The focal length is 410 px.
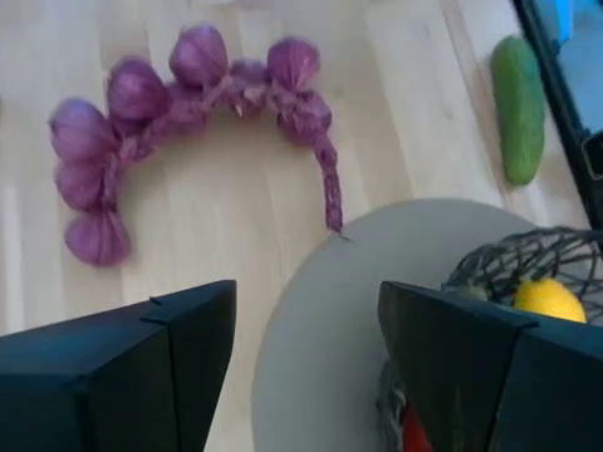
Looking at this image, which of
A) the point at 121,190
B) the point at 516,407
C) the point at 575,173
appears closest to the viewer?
the point at 516,407

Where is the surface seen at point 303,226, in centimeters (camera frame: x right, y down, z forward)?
(0.1, 0.1, 38.3)

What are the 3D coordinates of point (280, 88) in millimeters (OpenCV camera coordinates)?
(-18, -119, 353)

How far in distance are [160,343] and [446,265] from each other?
375 millimetres

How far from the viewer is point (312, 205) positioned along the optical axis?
1.278ft

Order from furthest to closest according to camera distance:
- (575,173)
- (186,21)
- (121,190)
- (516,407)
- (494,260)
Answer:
(575,173) → (186,21) → (121,190) → (494,260) → (516,407)

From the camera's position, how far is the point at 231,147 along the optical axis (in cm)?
39.0

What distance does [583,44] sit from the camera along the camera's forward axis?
1.68 m

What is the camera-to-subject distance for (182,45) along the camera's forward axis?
323 mm

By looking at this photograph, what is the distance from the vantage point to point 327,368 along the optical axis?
1.156ft

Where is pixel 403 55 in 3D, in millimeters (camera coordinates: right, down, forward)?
(112, -187, 456)

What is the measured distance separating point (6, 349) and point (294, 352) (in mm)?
321

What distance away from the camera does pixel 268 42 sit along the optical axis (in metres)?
0.43

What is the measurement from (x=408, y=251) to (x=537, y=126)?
0.603 ft

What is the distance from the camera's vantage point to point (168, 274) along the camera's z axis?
34.9 centimetres

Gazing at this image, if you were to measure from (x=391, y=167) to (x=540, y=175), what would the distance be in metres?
0.17

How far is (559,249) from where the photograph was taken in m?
0.32

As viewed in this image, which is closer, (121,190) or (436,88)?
(121,190)

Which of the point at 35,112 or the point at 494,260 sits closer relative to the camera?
the point at 494,260

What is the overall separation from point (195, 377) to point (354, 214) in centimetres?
33.0

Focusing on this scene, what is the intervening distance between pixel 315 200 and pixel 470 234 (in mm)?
157

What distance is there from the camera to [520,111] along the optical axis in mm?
425
